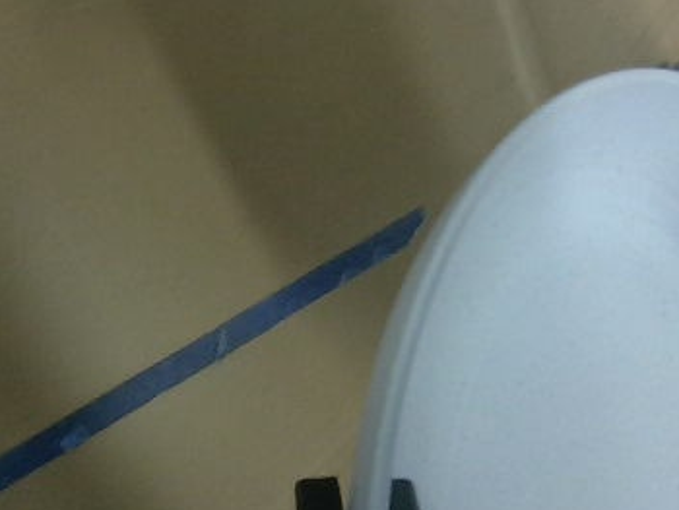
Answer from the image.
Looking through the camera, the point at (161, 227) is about 27 cm away.
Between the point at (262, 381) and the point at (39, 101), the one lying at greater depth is the point at (262, 381).
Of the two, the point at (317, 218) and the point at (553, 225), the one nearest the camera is the point at (553, 225).
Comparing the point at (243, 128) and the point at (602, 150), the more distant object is the point at (243, 128).
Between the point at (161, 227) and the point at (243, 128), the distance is 4 cm.
